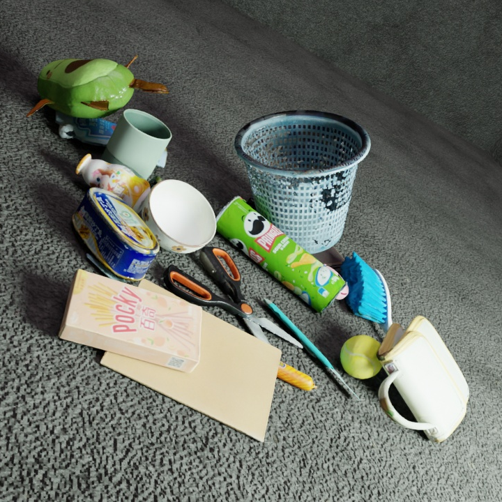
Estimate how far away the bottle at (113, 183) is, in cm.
94.8
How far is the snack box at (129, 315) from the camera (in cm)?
73.6
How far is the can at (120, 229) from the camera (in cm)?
85.4
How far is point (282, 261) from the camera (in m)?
1.02
